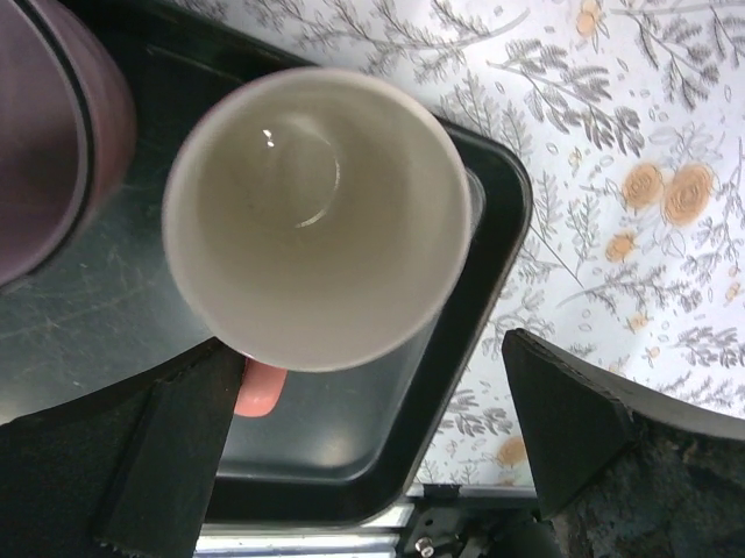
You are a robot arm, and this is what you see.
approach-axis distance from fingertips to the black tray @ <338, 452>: 0.021 meters
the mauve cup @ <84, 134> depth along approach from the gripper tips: 0.015 meters
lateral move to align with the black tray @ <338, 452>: left 0.024 meters
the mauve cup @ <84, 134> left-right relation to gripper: left
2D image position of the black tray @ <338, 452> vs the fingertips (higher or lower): lower
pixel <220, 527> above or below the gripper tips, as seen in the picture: below
